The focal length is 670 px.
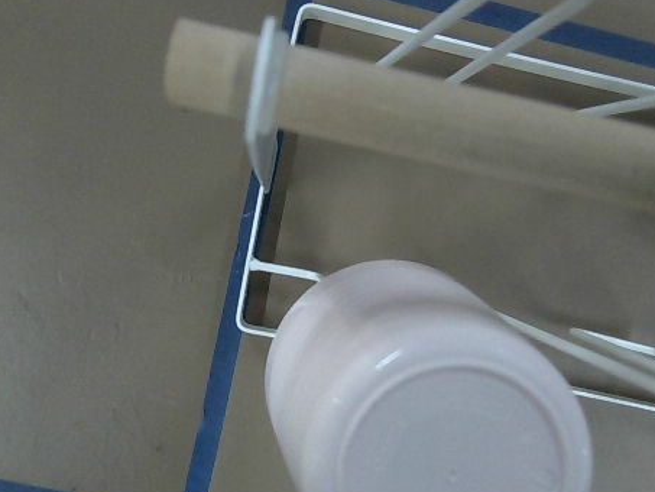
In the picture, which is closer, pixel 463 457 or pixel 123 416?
pixel 463 457

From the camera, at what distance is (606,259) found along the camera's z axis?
28.8cm

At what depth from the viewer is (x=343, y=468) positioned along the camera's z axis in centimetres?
12.3

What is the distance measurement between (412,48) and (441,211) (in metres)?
0.067

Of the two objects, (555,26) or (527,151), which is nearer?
(527,151)

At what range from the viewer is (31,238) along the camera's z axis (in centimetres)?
27.4

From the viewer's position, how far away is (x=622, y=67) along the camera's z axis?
0.287 metres

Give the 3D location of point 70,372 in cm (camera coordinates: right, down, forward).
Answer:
(-10.7, 5.2, 27.6)

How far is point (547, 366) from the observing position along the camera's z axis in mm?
128

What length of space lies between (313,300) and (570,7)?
183 mm

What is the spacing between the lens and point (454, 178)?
11.14 inches

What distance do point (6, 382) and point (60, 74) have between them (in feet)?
0.419

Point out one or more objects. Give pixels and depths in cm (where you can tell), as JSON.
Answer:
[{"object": "wooden dowel", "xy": [463, 115], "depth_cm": 10.6}, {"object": "white wire rack", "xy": [268, 306]}]

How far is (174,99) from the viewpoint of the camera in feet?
0.355

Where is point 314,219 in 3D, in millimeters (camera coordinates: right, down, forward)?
(-5, -11, 280)

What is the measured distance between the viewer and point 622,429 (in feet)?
0.951

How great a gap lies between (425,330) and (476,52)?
0.609ft

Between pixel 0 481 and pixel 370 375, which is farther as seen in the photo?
pixel 0 481
